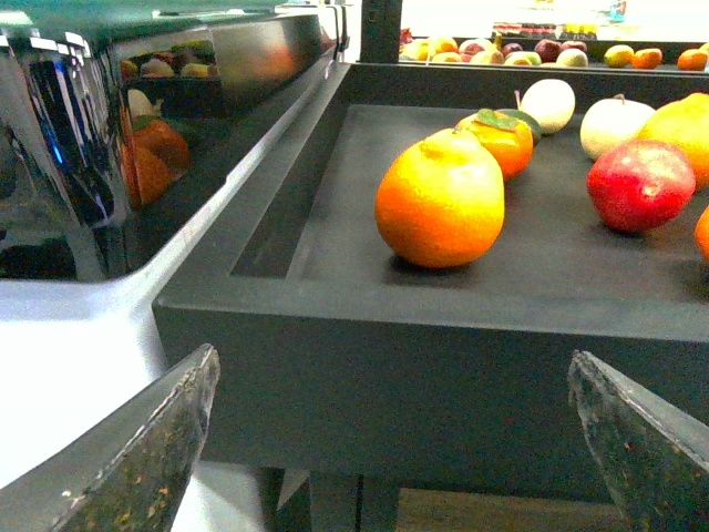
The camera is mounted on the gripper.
How big is the sideways gap from the hand to the orange, and which way? (in millimetres) -> 45 mm to the right
What is the remaining forward travel for the fingers to reach the orange? (in millimetres) -> 179 mm
